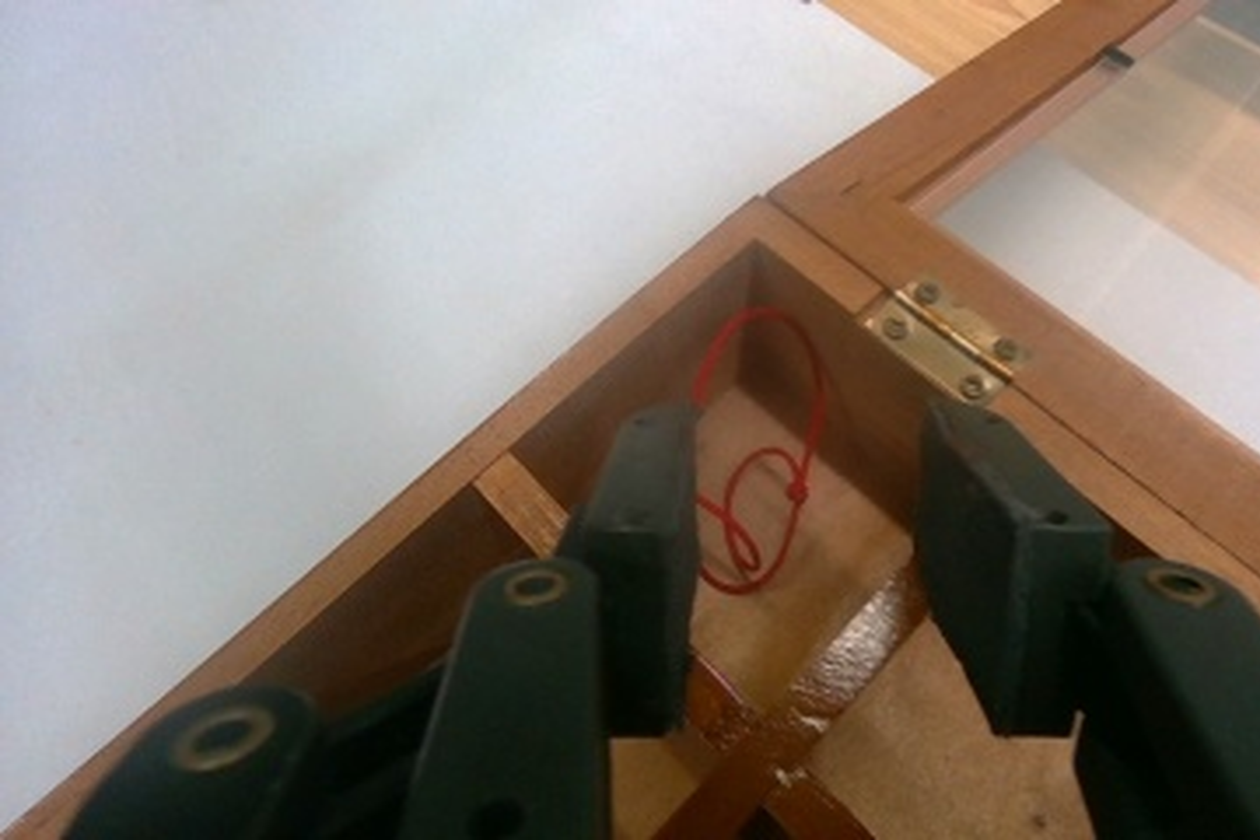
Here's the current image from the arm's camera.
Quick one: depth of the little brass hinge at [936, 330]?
about 12.6 centimeters
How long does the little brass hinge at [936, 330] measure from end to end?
about 2.4 centimeters
